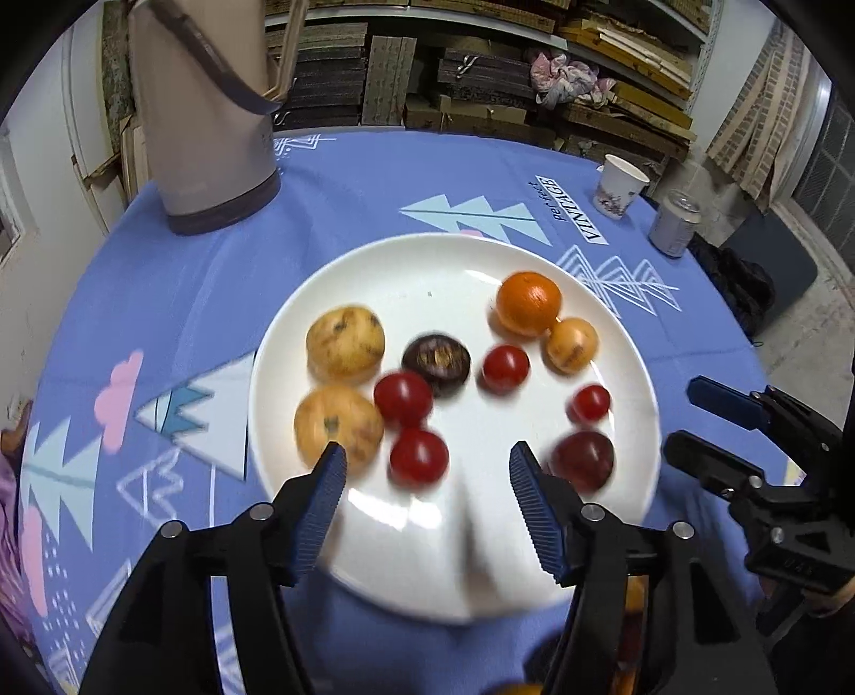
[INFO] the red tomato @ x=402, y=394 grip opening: 31 mm
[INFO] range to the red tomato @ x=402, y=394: 169 mm
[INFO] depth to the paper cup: 350 mm
